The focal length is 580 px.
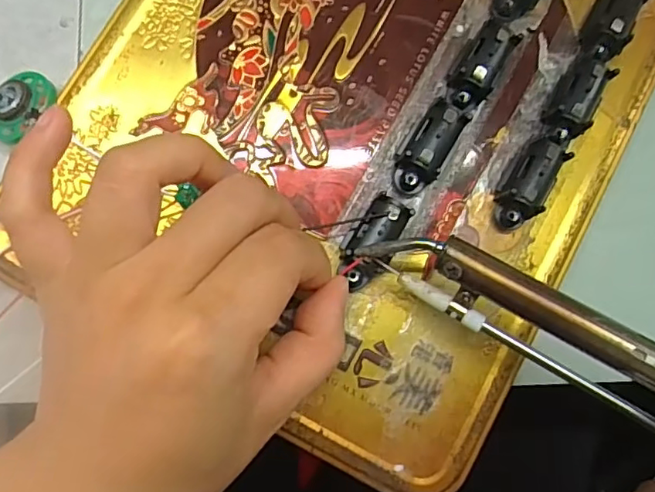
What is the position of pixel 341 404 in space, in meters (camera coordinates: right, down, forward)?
(0.005, 0.056, 0.204)

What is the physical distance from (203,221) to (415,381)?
101 mm

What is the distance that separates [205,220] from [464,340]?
4.29 inches

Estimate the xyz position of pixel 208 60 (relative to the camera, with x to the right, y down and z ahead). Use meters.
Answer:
(-0.043, -0.068, 0.210)

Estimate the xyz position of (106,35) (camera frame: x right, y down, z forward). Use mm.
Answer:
(-80, -76, 208)

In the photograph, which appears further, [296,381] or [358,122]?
[358,122]

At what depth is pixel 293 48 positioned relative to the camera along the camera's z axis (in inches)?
8.40

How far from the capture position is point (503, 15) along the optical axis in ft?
0.72

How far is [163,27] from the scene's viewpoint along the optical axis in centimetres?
21.0

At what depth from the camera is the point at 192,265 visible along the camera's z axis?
14.6 centimetres

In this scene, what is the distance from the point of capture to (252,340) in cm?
14.7

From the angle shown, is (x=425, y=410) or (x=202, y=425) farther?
(x=425, y=410)

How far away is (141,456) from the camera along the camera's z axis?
14.6cm

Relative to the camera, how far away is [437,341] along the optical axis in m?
0.21

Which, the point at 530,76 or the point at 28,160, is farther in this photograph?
the point at 530,76

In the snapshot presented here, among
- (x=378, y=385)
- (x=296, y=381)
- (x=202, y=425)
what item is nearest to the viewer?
(x=202, y=425)

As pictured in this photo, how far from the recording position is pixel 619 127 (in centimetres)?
22.5

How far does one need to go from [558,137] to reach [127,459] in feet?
0.59

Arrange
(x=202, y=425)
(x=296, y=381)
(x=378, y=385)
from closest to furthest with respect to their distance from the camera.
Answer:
1. (x=202, y=425)
2. (x=296, y=381)
3. (x=378, y=385)

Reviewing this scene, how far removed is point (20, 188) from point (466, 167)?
148mm

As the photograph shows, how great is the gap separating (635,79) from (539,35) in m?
0.04

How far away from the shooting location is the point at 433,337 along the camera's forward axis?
0.21m

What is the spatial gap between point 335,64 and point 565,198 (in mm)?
101
